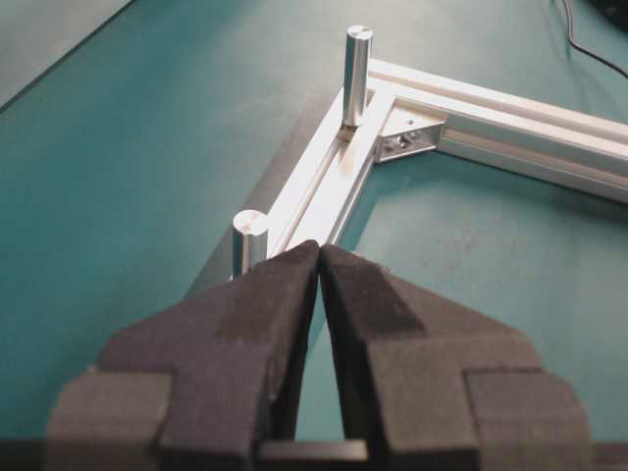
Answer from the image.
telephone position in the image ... No telephone in this image.
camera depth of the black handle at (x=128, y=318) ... Can't see any black handle.
